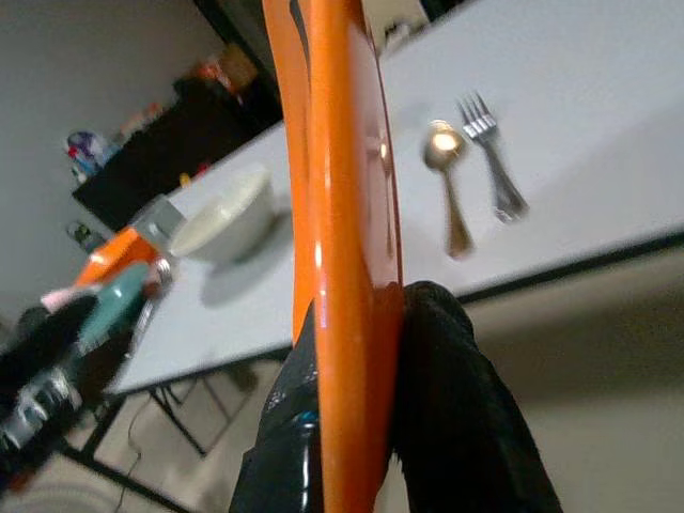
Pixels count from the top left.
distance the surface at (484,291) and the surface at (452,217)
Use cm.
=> around 7.6 cm
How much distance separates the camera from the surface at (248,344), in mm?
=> around 389 mm
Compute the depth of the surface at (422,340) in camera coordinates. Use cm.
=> around 7.2 cm
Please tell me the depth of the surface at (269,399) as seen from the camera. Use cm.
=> around 6.7 cm
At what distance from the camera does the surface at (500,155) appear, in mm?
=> around 354 mm
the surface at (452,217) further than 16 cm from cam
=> yes
